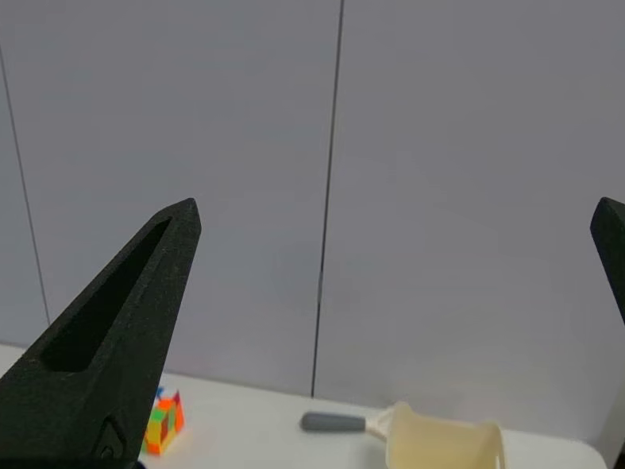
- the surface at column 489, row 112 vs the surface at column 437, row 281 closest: the surface at column 489, row 112
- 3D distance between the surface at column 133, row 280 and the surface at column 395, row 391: 67.1cm
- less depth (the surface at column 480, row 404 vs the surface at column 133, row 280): the surface at column 133, row 280
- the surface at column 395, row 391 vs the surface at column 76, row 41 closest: the surface at column 76, row 41
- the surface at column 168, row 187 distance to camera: 65.2cm
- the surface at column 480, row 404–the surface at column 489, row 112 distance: 40.2cm
